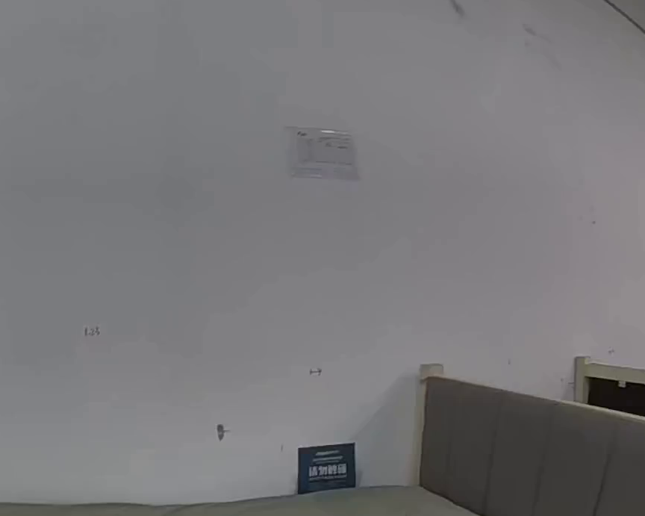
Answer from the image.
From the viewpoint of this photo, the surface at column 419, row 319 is 1.311 metres away.
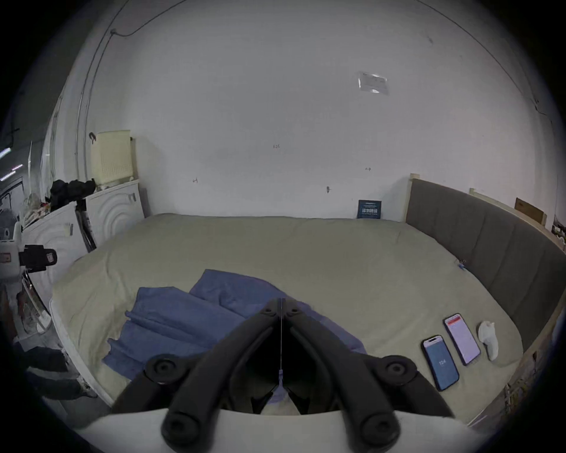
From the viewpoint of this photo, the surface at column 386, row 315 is 0.343 metres away.
